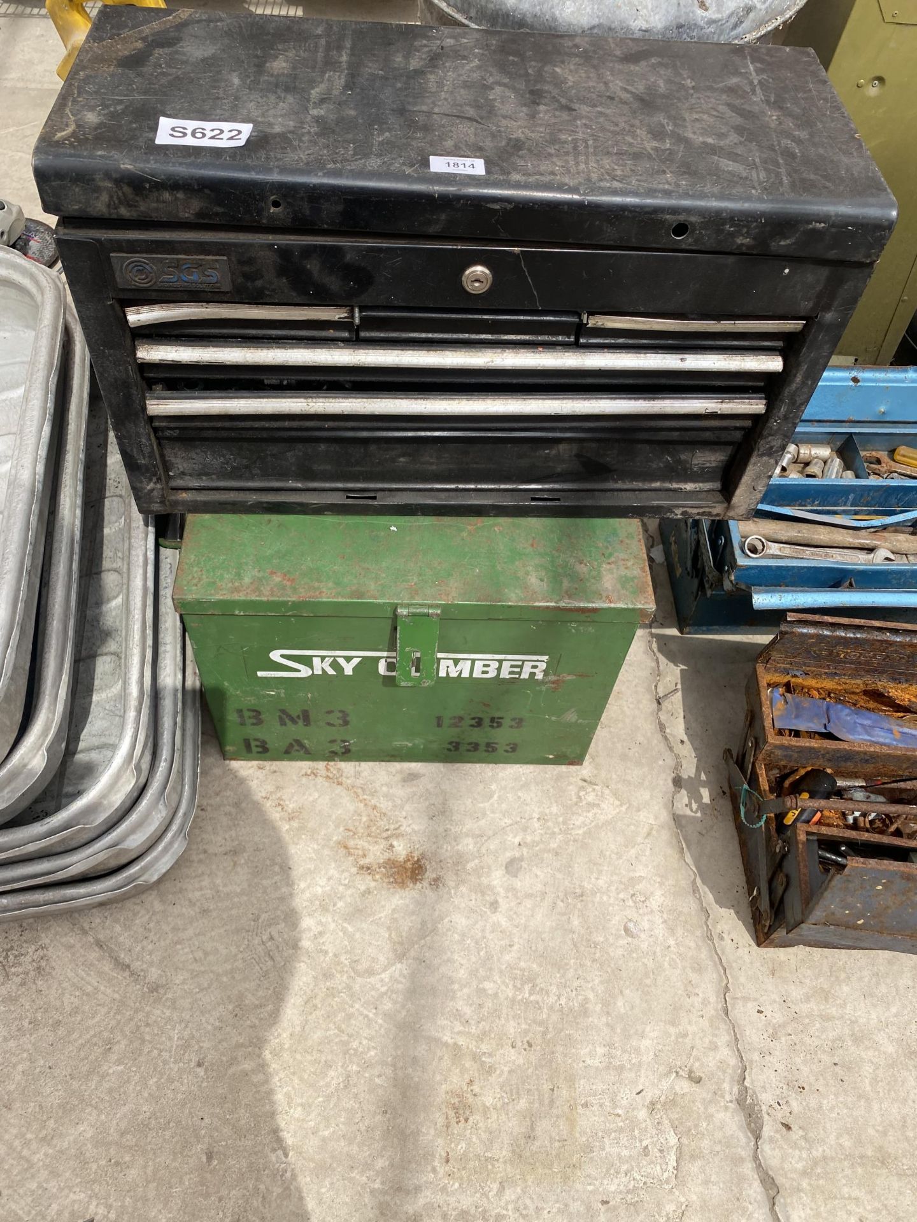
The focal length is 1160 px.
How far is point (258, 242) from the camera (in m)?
0.83
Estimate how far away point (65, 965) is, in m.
1.10
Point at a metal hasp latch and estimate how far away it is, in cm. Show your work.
Position in the image: (416, 645)
Edges: (413, 686), (417, 608)
Span in the image = sqrt((417 - 413)^2 + (686 - 608)^2) = 78 px
True span: about 7.1 cm
Distance from the camera = focal length * true span / span in the image = 1160 * 7.1 / 78 = 105.6 cm
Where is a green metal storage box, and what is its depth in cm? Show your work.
Position in the image: (410, 632)
Edges: (190, 636), (648, 617)
Span in the image = sqrt((648 - 190)^2 + (636 - 617)^2) = 458 px
True span: about 42.0 cm
Distance from the camera = focal length * true span / span in the image = 1160 * 42.0 / 458 = 106.4 cm
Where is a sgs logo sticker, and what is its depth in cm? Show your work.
Position in the image: (171, 273)
Edges: (113, 269), (229, 275)
Span in the image = sqrt((229 - 113)^2 + (275 - 269)^2) = 116 px
True span: about 8.4 cm
Distance from the camera = focal length * true span / span in the image = 1160 * 8.4 / 116 = 84.0 cm
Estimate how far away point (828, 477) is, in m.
1.29
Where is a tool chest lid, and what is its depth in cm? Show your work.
Position in the image: (461, 135)
Edges: (51, 110), (877, 171)
Span in the image = sqrt((877 - 51)^2 + (171 - 110)^2) = 828 px
True span: about 60.8 cm
Distance from the camera = focal length * true span / span in the image = 1160 * 60.8 / 828 = 85.2 cm
